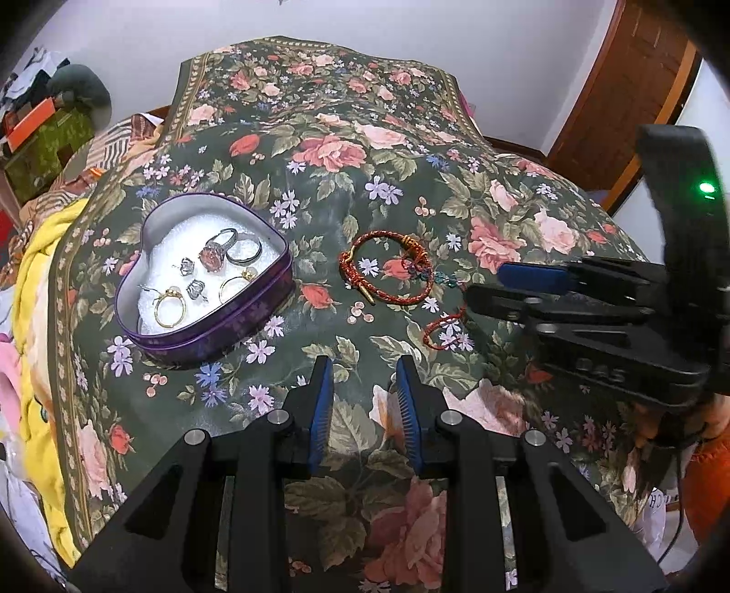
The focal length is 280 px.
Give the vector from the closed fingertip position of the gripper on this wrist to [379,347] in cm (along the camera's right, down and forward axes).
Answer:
(0.8, -0.5, 2.0)

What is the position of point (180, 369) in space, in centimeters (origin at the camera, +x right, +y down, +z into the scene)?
(-9.6, 3.9, 11.8)

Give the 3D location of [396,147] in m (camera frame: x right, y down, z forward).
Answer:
(0.028, -0.138, 0.237)

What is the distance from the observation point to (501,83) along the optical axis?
1232mm

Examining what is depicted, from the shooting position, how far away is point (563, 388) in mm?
146

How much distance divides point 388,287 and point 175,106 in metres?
0.544

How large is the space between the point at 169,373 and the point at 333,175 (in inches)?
6.61

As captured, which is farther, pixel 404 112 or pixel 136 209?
pixel 404 112

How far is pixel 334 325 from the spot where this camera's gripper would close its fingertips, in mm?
32

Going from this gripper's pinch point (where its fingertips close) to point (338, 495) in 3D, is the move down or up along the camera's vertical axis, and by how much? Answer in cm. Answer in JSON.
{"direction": "down", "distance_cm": 5.5}

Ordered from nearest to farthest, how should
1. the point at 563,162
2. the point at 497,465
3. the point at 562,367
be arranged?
the point at 497,465 → the point at 562,367 → the point at 563,162

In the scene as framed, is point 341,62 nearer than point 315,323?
No

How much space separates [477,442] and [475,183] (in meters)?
0.231

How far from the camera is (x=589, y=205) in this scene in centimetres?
24.3

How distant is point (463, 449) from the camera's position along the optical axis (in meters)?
0.063

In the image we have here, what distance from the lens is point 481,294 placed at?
0.482 feet

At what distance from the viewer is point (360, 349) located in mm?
148

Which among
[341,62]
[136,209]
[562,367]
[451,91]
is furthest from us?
[451,91]

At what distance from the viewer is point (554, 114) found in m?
1.435

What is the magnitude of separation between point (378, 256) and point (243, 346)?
105 millimetres

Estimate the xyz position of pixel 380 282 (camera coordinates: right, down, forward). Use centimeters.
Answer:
(0.9, -0.8, 17.9)

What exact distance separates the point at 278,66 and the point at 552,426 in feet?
2.469

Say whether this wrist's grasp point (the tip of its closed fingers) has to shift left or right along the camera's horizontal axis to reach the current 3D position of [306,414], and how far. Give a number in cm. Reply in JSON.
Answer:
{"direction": "left", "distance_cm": 1.8}

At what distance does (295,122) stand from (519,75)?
1873 millimetres

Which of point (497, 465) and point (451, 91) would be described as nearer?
point (497, 465)

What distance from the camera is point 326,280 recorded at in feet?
0.560

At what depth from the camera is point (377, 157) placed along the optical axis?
0.709 feet
